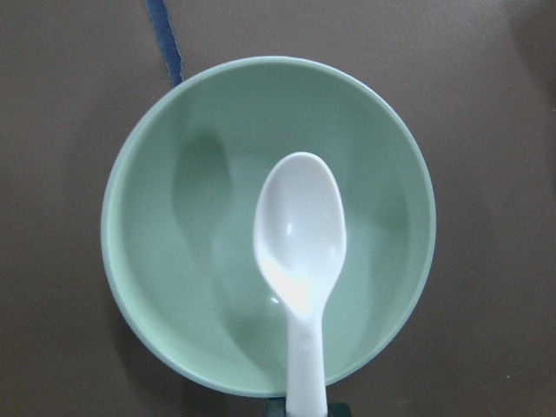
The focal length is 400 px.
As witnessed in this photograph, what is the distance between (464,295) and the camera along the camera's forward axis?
0.24 m

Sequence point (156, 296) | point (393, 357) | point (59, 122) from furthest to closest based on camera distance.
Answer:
point (393, 357), point (59, 122), point (156, 296)

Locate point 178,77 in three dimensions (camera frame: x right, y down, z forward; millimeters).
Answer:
(-50, -67, 204)

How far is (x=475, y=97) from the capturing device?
23.7 cm

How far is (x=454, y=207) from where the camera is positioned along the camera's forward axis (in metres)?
0.24

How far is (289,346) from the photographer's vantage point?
144mm

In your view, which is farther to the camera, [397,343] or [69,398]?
[397,343]

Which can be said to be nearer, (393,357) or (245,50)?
(245,50)

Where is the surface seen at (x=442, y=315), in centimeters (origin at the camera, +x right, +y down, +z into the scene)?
(9.6, 6.1, 23.7)

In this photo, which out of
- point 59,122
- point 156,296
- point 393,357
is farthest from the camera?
point 393,357

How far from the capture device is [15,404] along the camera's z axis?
19.5 cm

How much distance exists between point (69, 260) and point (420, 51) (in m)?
0.22

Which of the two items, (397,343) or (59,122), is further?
(397,343)

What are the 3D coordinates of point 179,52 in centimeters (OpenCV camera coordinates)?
(-5.0, -8.0, 20.3)

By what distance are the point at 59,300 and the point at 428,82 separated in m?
0.23

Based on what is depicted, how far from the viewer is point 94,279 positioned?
200mm

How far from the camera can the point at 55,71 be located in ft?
0.63

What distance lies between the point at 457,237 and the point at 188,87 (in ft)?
0.57

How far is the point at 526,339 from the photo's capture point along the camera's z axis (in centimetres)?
24.8

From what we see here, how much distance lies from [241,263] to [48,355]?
104 mm

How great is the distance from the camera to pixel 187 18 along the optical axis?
0.20 metres

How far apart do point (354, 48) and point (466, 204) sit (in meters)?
0.11

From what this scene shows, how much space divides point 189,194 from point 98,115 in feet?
0.19
